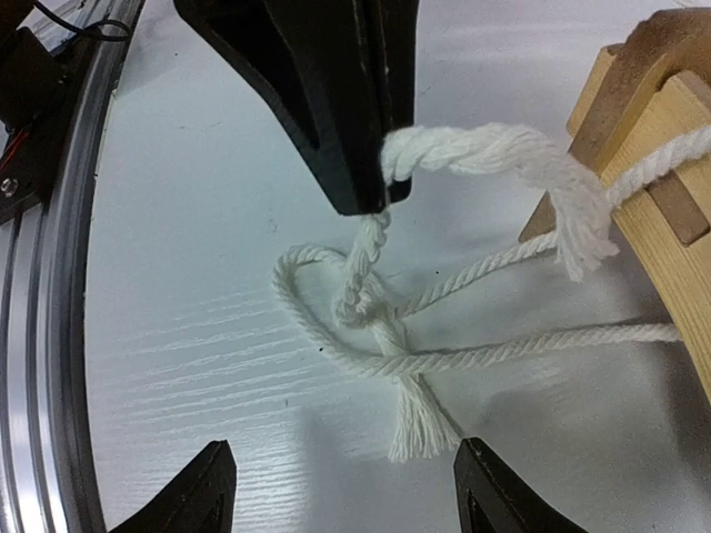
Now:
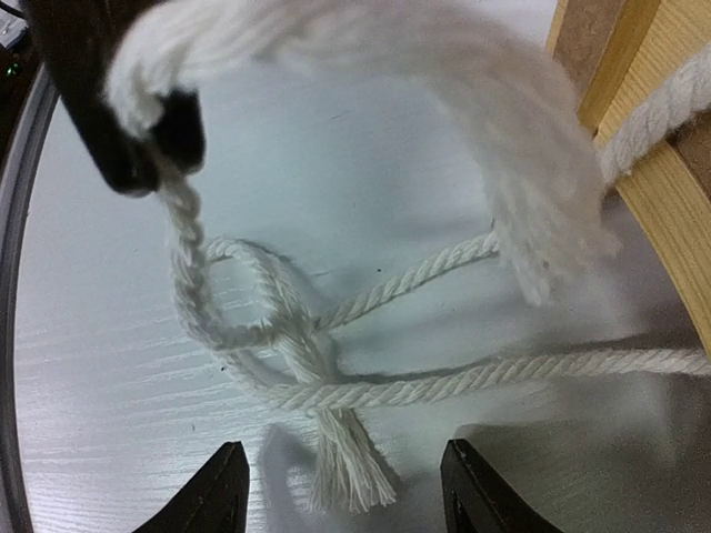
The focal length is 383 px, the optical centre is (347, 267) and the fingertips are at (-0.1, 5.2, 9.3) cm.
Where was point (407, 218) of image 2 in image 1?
[456, 233]
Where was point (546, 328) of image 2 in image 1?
[563, 313]
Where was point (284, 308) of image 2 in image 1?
[375, 299]
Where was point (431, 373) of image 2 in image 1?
[483, 346]
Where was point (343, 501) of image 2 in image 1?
[419, 449]
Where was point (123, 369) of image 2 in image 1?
[214, 357]
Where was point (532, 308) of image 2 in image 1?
[554, 298]
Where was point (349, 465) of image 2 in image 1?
[424, 419]
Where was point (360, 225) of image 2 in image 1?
[421, 238]
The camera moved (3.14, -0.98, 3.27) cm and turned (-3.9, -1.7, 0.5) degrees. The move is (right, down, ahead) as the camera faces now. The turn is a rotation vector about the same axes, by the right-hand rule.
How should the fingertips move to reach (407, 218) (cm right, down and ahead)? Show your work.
Match in image 1: (456, 233)
Lens distortion: small
Corrected for the turn = (456, 233) rotated by (3.9, 1.7, -0.5) degrees = (469, 205)
Shift in x = 469 − 407 = 62 px
Pixels from centre = 469 − 347 = 122 px
Depth = (focal length × move right − pixels from centre × move ahead) / shift = (383 × 3.14 − 122 × 3.27) / 62 = (1202.62 − 398.94) / 62 = 803.68 / 62 = 13.0 cm
Right of the camera = (x − centre x) × depth / focal length = (407 − 347) × 13.0 / 383 = 2.0 cm
Down from the camera = (y − centre y) × depth / focal length = (218 − 267) × 13.0 / 383 = -1.7 cm
Offset = (right, down, depth) − fingertips = (2.0, -1.7, 13.0) − (-0.1, 5.2, 9.3) = (2.1, -6.9, 3.7) cm
If I closed now, would that point be between the fingertips? no
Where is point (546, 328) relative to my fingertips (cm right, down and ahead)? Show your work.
Match in image 1: (563, 313)
Lens distortion: large, but it has little effect on this depth
Corrected for the turn = (563, 313) rotated by (3.9, 1.7, -0.5) degrees = (577, 285)
Shift in y = 285 − 328 = -43 px
Pixels from centre = 285 − 267 = 18 px
Depth = (focal length × move down − pixels from centre × move ahead) / shift = (383 × (-0.98) − 18 × 3.27) / (-43) = (-375.34 − 58.86) / (-43) = -434.2 / (-43) = 10.1 cm
Right of the camera ≈ 5.8 cm
Down from the camera ≈ 1.8 cm
Offset = (right, down, depth) − fingertips = (5.8, 1.8, 10.1) − (-0.1, 5.2, 9.3) = (5.9, -3.4, 0.8) cm
If I closed now, would that point be between the fingertips? no
